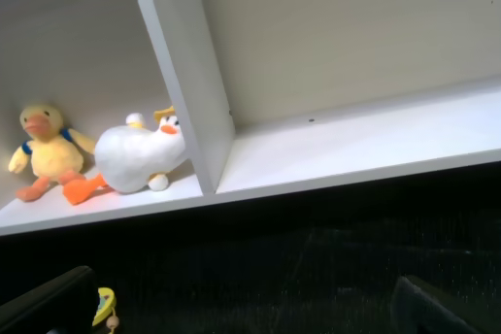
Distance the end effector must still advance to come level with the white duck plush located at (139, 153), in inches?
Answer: 9.3 inches.
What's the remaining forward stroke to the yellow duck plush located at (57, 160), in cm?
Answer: 31.4 centimetres.
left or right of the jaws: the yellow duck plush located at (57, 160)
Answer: Left.
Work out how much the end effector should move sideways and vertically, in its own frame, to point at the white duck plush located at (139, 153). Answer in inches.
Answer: 4.8 inches to the left, then 2.6 inches down.
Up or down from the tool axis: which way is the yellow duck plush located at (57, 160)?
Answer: Down.
